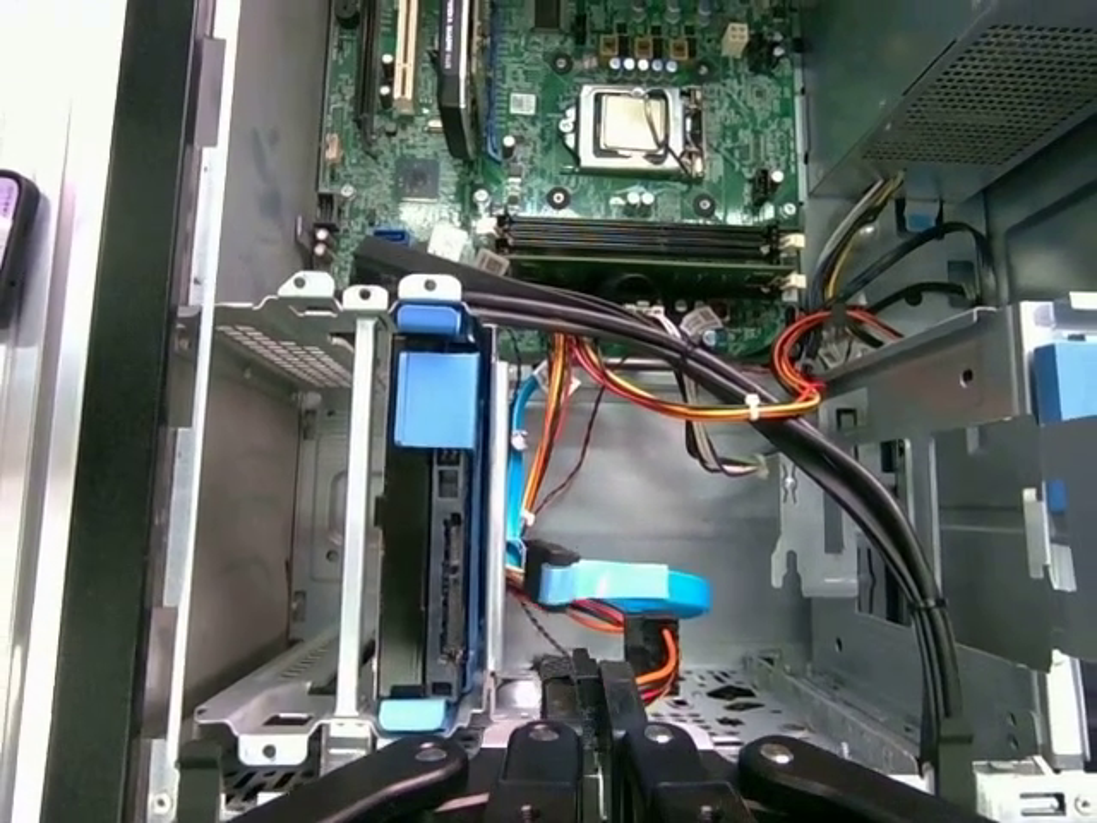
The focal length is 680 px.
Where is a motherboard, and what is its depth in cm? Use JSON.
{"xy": [600, 146], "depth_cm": 34.1}
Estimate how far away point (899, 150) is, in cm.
31.2
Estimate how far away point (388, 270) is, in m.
0.269
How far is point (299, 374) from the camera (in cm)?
28.8
